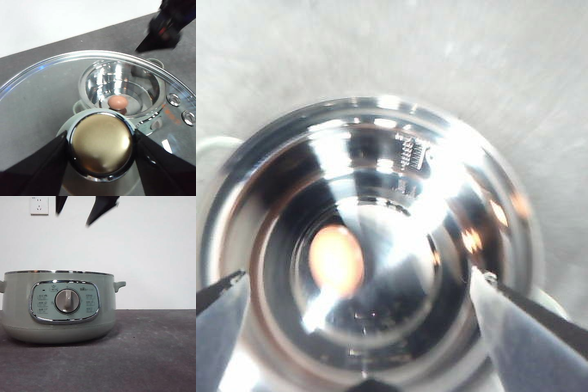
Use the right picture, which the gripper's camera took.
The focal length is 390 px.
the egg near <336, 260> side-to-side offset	Left 1.1 inches.
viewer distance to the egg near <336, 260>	13.4 inches.
